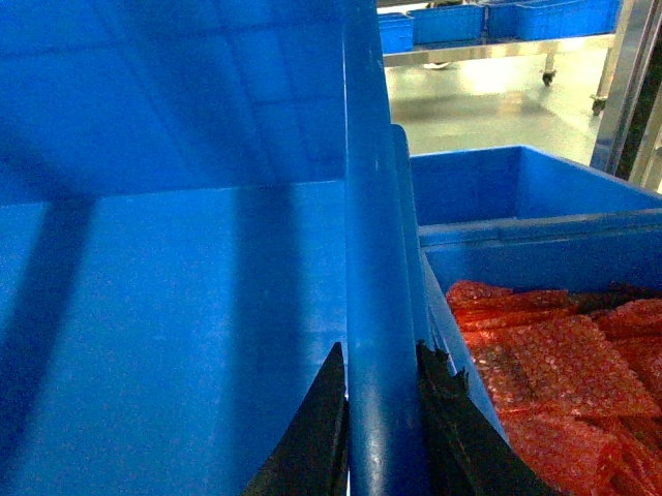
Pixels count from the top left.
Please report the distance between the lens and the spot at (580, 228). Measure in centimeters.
approximately 50.5 cm

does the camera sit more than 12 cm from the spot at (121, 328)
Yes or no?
yes

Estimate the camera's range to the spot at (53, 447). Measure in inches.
approximately 9.5 in

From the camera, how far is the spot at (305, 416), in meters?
approximately 0.075 m

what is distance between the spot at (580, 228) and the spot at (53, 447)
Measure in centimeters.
approximately 55.2 cm

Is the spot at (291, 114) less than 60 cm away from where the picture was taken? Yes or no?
yes

